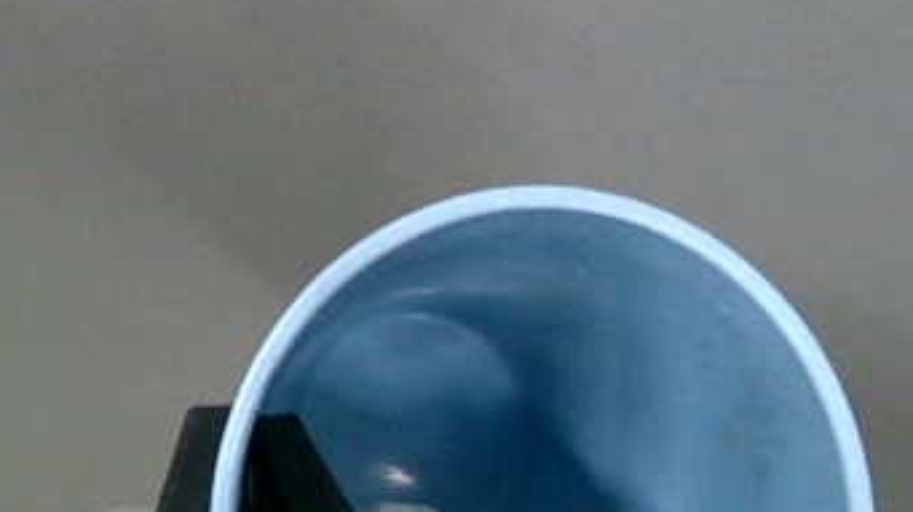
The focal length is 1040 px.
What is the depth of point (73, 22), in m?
0.36
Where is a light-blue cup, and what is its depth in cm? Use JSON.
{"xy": [526, 357], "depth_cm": 20.8}
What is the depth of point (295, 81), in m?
0.32
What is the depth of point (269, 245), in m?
0.34
